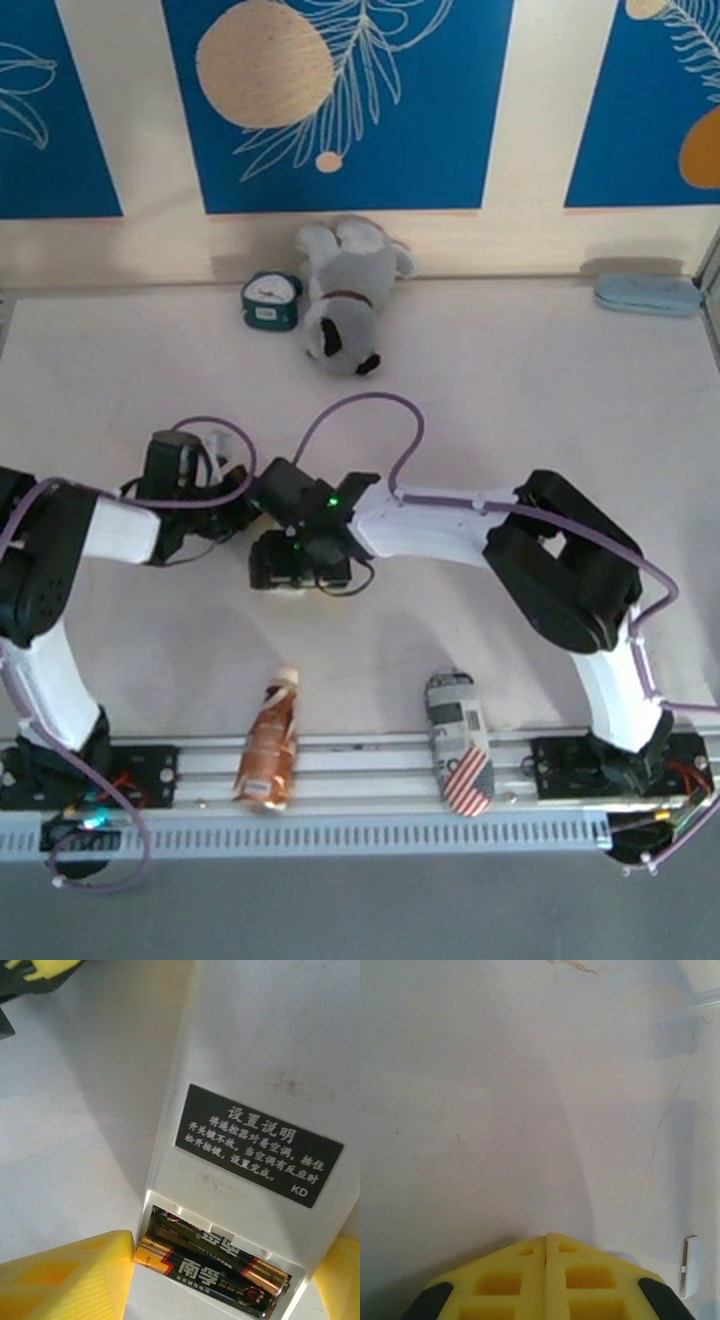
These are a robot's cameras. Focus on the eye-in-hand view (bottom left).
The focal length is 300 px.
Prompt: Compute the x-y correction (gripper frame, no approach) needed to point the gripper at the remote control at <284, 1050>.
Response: Shift 11 millimetres to the right and 62 millimetres up.

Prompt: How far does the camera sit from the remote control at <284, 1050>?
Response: Its depth is about 60 millimetres.

